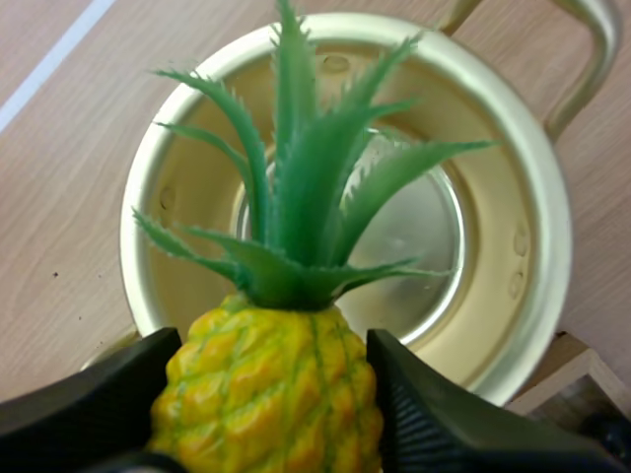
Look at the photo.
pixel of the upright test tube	not visible
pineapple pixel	(271, 390)
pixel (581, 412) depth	175 millimeters
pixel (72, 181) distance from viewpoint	244 millimeters
